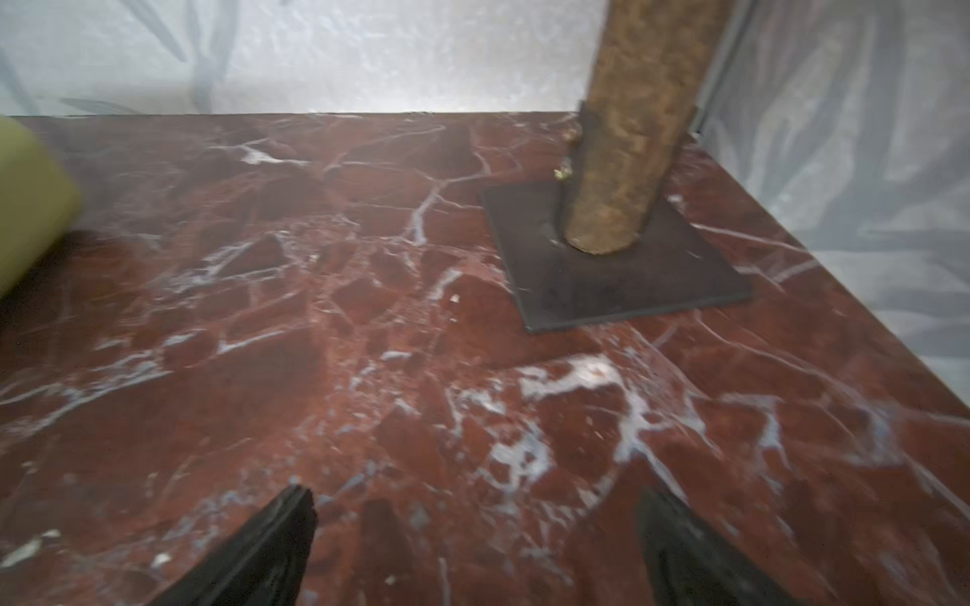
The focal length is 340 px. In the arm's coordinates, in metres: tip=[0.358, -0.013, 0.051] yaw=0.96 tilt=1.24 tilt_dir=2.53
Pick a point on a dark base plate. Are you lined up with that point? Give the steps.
Dark base plate: pixel (668, 274)
Going straight down, the gripper lands at: (476, 541)
Error right in the picture ≈ 0.121 m
Error up in the picture ≈ 0.135 m
Picture right, in the arm's axes = (cos(yaw), sin(yaw)) = (cos(0.96), sin(0.96)) = (0.574, 0.819)
Picture up, in the arm's axes = (-sin(yaw), cos(yaw)) = (-0.819, 0.574)
Move = error right * picture right + error up * picture up = 0.121 * (0.574, 0.819) + 0.135 * (-0.819, 0.574) = (-0.041, 0.177) m
Target = tip + move = (0.358, -0.013) + (-0.041, 0.177) = (0.317, 0.164) m
Length of the move = sqrt((-0.041)^2 + 0.177^2) = 0.182 m
Lined up (within 0.02 m)? 0.182 >= 0.02, so no
